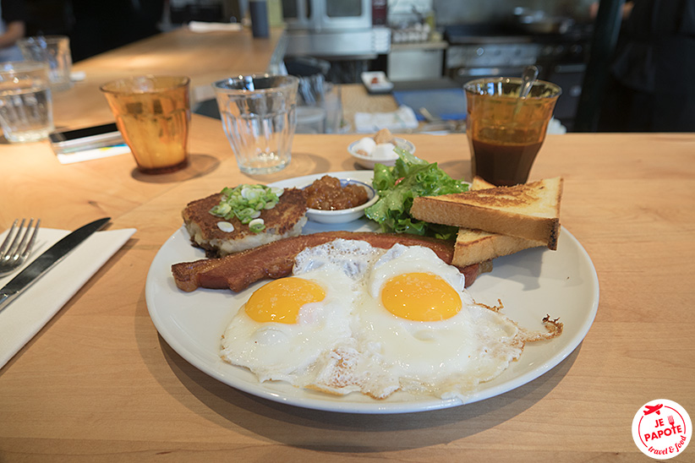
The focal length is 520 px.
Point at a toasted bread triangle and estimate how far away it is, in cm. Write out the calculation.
Pixel: (500, 210)
Edges: (412, 209), (559, 212)
Span in the image = √((559 − 412)² + (212 − 209)²) = 147 px
Real span ≈ 10.8 cm
Depth = focal length × real span / span in the image = 520 × 10.8 / 147 = 38.2 cm
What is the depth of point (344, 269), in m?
0.348
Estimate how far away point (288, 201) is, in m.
0.417
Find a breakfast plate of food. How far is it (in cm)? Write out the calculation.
Pixel: (352, 299)
Edges: (149, 306), (595, 313)
Span in the image = √((595 − 149)² + (313 − 306)²) = 446 px
Real span ≈ 26.6 cm
Depth = focal length × real span / span in the image = 520 × 26.6 / 446 = 31.0 cm
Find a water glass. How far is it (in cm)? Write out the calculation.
Pixel: (259, 119)
Edges: (253, 75), (266, 173)
Span in the image = √((266 − 253)² + (173 − 75)²) = 99 px
Real span ≈ 10.1 cm
Depth = focal length × real span / span in the image = 520 × 10.1 / 99 = 53.1 cm
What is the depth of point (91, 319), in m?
0.333
